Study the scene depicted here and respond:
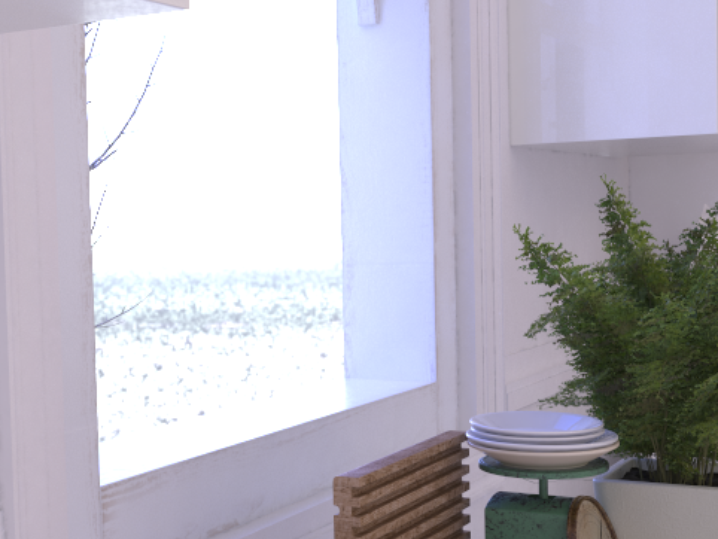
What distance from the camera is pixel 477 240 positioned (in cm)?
247

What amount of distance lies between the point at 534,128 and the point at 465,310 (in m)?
0.40

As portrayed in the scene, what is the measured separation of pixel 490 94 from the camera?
2.52 metres

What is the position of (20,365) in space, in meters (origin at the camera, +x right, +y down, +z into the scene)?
(-0.33, 0.09, 1.26)

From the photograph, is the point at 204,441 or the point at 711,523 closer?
the point at 711,523

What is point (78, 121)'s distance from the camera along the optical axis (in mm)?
1426

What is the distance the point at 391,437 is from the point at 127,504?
0.76 m

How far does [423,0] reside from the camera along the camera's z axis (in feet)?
7.75

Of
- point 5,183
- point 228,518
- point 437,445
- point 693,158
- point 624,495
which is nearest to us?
point 5,183

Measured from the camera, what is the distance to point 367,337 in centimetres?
244

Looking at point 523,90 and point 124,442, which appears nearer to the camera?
point 124,442

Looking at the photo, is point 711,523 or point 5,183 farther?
point 711,523

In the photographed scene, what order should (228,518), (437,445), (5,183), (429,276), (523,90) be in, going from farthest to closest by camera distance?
(523,90)
(429,276)
(228,518)
(437,445)
(5,183)

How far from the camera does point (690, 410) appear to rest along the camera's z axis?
1475 mm

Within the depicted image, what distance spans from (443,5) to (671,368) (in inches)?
46.3

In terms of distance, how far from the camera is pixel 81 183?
4.69ft

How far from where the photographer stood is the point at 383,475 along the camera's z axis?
130 cm

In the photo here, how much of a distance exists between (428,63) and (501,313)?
504 millimetres

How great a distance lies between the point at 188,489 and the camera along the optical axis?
1627 mm

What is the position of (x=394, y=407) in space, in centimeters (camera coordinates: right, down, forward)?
(6, 23, 221)

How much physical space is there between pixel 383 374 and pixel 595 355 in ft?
3.04

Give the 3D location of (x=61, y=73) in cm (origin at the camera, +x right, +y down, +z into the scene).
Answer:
(-32, -21, 140)

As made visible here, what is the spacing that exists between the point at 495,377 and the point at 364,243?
14.5 inches
